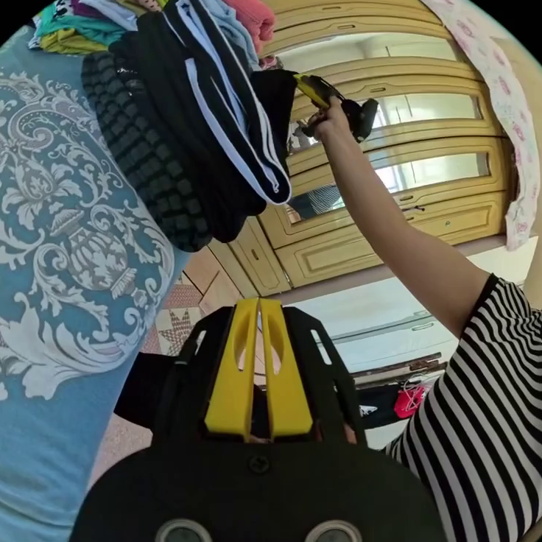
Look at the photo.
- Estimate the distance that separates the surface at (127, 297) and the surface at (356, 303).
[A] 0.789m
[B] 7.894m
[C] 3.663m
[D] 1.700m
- [D]
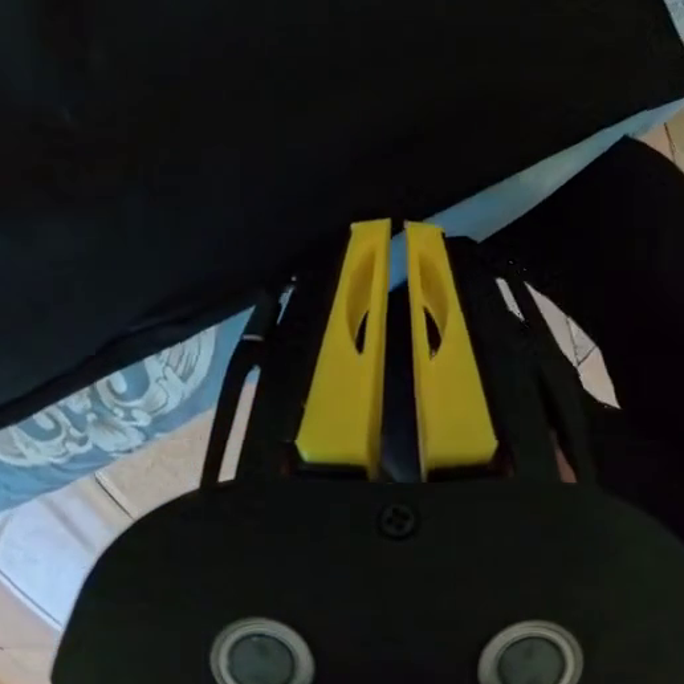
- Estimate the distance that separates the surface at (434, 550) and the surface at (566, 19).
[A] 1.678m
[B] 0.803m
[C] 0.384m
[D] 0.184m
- [C]
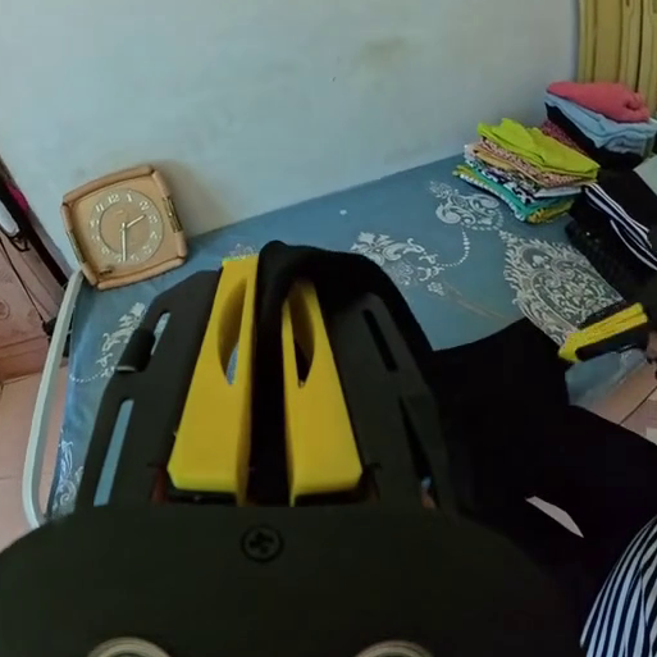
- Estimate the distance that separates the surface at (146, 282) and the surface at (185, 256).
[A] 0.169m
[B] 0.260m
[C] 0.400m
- [A]
